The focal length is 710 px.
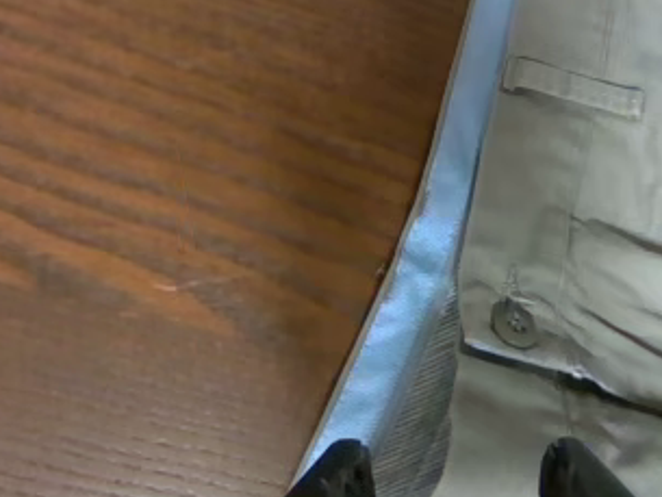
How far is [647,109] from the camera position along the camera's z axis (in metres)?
0.238

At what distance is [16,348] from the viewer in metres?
0.221

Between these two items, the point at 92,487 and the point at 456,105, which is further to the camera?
the point at 456,105

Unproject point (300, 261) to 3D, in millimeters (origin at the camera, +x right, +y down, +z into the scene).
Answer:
(-9, 4, 228)

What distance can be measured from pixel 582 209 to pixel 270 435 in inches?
4.93

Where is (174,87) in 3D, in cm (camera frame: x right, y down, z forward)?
(-4.8, -5.1, 23.3)

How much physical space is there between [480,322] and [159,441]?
10.3cm

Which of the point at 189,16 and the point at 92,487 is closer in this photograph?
the point at 92,487

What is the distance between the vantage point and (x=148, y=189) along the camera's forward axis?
228mm

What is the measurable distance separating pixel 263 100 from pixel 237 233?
4.4 centimetres

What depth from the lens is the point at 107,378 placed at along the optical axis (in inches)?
8.69

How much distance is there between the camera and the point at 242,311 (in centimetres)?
22.5

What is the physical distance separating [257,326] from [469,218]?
7.6cm

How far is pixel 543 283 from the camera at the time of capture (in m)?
0.228

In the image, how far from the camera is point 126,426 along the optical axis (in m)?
0.219

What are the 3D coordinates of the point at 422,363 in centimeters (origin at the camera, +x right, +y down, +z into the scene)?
(2.9, 3.6, 22.3)

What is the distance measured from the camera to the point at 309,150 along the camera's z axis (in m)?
0.233

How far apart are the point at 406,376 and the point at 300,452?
39 millimetres

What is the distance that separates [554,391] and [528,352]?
0.051 feet

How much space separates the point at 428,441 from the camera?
0.219 m
